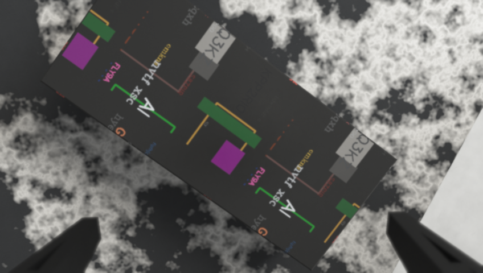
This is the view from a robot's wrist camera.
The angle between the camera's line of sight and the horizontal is 83°.
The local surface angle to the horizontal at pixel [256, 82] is 0°.
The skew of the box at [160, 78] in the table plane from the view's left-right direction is 36°.
